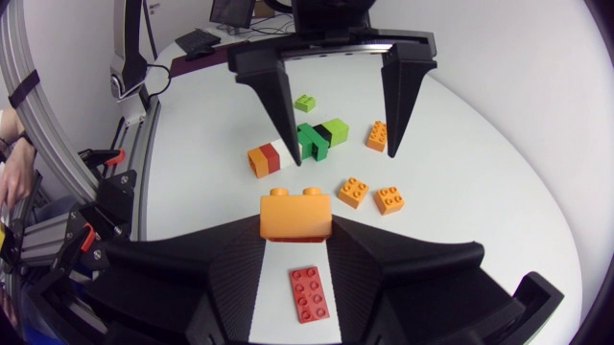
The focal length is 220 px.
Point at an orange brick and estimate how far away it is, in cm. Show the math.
Location: (295, 215)
Opposite edges: (259, 215), (331, 215)
Apparent size = 331 - 259 = 72 px
True size ~ 3.4 cm
Depth = focal length * true size / apparent size = 220 * 3.4 / 72 = 10.4 cm
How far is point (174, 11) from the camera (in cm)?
181.2
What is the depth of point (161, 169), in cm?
33.0
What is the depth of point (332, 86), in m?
0.53
